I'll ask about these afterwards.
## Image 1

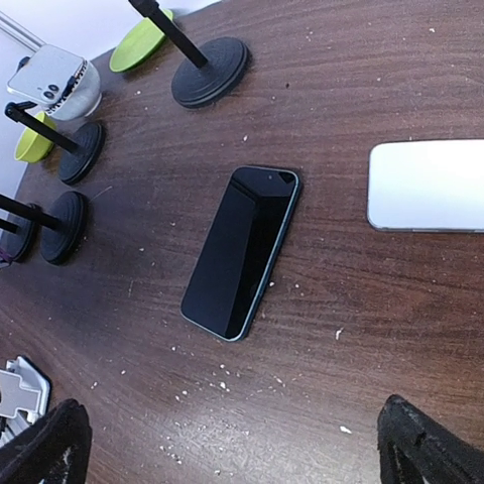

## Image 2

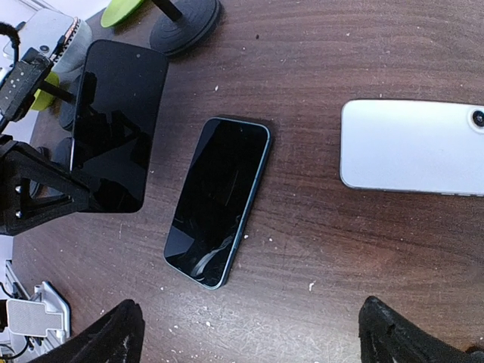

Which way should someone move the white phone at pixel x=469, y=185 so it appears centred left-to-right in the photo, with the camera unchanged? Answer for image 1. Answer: left
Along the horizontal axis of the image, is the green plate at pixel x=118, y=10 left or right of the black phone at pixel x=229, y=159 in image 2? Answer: left
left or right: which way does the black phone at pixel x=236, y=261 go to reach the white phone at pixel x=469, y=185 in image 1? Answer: right
